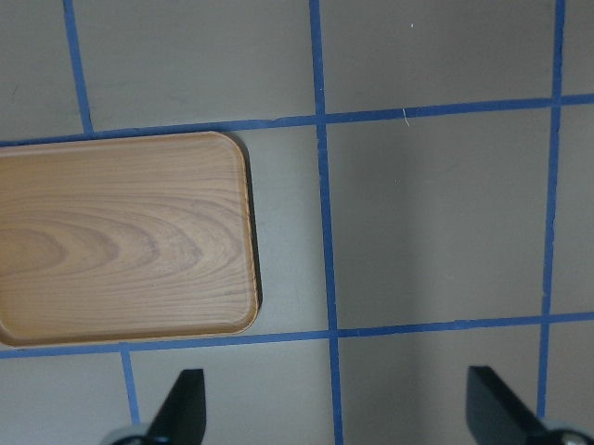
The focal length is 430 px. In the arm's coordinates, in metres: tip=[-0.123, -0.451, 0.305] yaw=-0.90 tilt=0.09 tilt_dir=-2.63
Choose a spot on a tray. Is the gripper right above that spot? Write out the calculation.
Tray: at (126, 235)
Spot straight below the gripper: (315, 222)
Error right in the picture ≈ -0.206 m
Error up in the picture ≈ -0.013 m
Picture right, in the arm's axes = (cos(yaw), sin(yaw)) = (cos(-0.90), sin(-0.90)) = (0.622, -0.783)
Picture up, in the arm's axes = (-sin(yaw), cos(yaw)) = (0.783, 0.622)
Move = error right * picture right + error up * picture up = -0.206 * (0.622, -0.783) + (-0.013) * (0.783, 0.622) = (-0.138, 0.153) m
New position = tip + move = (-0.123, -0.451) + (-0.138, 0.153) = (-0.261, -0.298) m
Distance to move = sqrt((-0.138)^2 + 0.153^2) = 0.206 m
Lined up (within 0.02 m)? 0.206 >= 0.02, so no
